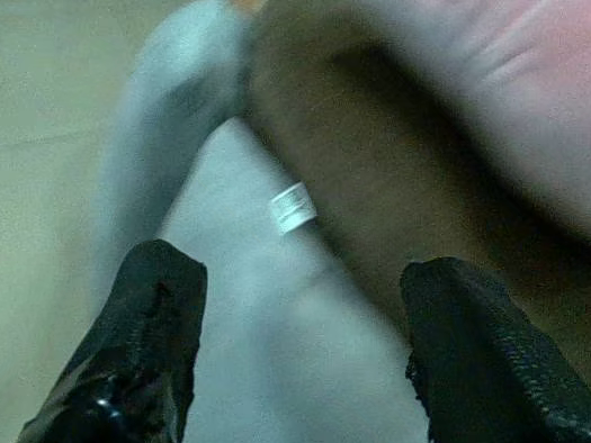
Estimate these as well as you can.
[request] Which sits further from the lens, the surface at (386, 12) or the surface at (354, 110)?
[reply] the surface at (354, 110)
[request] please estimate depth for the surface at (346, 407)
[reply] approx. 7.2 in
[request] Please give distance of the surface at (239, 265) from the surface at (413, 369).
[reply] approx. 5.9 in
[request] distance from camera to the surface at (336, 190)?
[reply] approx. 10.6 in
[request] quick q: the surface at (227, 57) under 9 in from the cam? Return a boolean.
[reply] false
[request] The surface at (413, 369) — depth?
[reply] approx. 3.6 in
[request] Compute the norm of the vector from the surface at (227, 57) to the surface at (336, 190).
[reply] approx. 8.8 in
